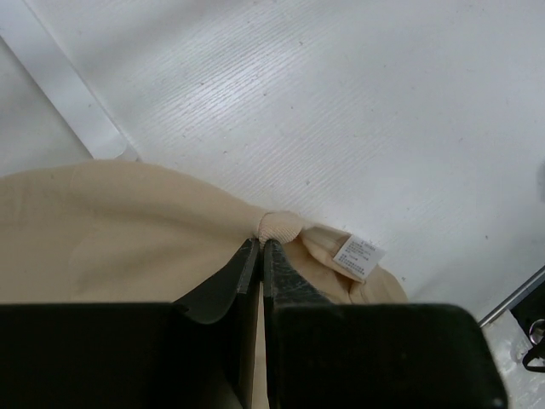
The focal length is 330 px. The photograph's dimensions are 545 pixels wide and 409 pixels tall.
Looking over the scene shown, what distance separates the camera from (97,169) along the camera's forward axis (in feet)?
0.910

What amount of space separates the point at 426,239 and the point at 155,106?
0.295m

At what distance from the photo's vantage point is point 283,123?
0.312m

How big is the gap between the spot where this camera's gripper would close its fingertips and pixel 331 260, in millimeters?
156

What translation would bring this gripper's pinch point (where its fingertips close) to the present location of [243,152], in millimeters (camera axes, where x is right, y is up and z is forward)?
(-23, 68, 157)

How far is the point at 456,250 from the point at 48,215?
0.394 metres

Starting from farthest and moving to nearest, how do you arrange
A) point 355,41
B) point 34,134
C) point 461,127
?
point 461,127 > point 355,41 > point 34,134

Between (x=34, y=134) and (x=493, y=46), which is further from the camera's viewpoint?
(x=493, y=46)

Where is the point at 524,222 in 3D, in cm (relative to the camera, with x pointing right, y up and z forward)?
(28.0, -1.5, 36.9)

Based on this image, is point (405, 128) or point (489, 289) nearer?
point (405, 128)

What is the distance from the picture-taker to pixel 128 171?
0.287 metres

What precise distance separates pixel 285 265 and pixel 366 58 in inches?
11.22

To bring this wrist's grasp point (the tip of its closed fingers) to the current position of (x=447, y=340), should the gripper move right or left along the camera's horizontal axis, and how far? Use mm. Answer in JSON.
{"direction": "right", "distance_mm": 22}

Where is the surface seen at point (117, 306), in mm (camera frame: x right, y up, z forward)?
(-16, -10, 34)

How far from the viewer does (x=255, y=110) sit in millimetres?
307

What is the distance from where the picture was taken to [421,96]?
1.105ft

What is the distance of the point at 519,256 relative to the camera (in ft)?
1.213

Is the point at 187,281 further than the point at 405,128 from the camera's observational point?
No

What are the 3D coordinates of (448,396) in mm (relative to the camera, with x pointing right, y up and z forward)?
(15, -16, 29)

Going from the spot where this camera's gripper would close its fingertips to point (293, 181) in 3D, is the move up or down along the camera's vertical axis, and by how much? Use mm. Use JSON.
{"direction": "up", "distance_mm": 42}

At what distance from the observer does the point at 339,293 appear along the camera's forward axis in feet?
1.040

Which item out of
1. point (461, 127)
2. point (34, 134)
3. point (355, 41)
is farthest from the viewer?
point (461, 127)

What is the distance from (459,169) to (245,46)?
250 millimetres

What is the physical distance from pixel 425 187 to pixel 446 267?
0.091 meters

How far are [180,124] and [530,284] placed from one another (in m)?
0.415

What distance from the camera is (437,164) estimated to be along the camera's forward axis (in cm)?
34.5

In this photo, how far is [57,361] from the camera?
3.0 cm
